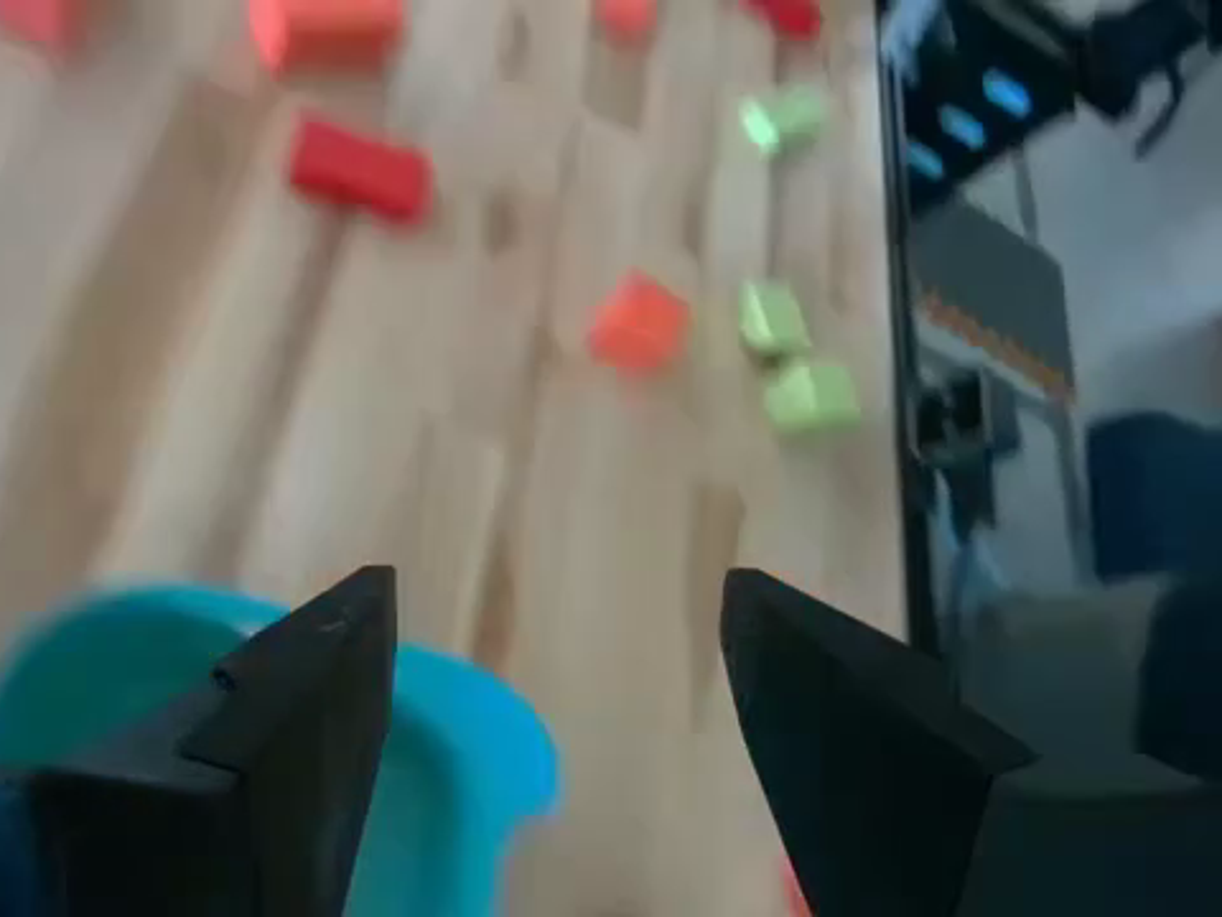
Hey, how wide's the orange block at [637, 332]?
Roughly 39 mm
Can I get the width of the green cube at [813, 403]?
Roughly 43 mm
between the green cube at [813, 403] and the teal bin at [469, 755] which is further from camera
The green cube
